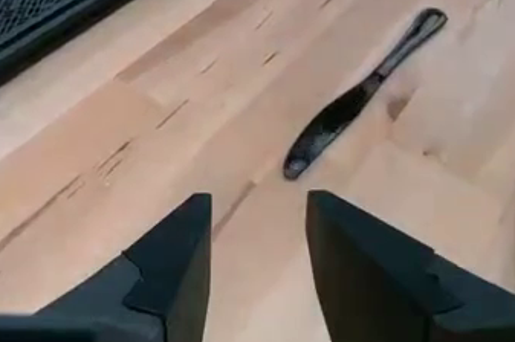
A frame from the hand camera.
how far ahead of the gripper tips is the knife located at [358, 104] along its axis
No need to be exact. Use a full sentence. The approach depth from the fingertips to the knife located at [358, 104] is about 24 centimeters.
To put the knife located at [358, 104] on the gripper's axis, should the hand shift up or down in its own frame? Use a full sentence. In the end effector's frame, pointing straight at the knife located at [358, 104] requires the gripper to move down.
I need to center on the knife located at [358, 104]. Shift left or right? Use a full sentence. To center on the knife located at [358, 104], the arm must translate right.
